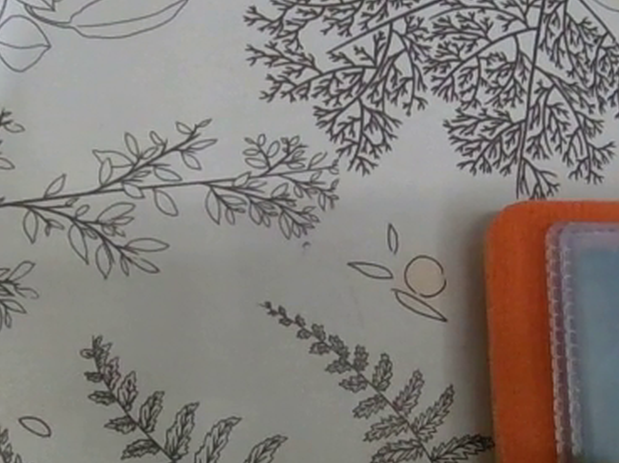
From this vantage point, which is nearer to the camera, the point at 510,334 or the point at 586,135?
the point at 510,334

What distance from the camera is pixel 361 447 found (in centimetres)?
10.6

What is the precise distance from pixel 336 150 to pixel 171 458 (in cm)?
5.8

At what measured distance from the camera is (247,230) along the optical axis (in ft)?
0.358

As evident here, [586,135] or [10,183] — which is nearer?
[10,183]

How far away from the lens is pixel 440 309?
0.375ft

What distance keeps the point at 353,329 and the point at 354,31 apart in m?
0.054

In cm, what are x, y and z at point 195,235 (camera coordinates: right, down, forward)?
(-1.9, 0.1, 10.7)

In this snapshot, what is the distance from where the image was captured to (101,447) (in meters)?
0.097

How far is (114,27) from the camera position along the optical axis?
0.363 ft

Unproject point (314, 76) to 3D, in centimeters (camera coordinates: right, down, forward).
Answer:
(0.1, -2.7, 11.7)

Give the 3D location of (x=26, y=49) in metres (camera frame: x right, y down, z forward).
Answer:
(-0.047, -0.030, 0.106)

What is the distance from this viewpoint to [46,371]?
0.097 metres

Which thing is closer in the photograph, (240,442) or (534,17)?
(240,442)

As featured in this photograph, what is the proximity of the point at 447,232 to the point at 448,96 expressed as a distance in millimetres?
25

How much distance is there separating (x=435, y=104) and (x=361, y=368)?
1.93 inches

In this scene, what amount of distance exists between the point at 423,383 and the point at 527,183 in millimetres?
41

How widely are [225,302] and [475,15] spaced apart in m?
0.071

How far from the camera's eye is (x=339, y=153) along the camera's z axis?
116 millimetres

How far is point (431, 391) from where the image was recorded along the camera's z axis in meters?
0.111

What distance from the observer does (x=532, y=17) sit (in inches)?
5.14
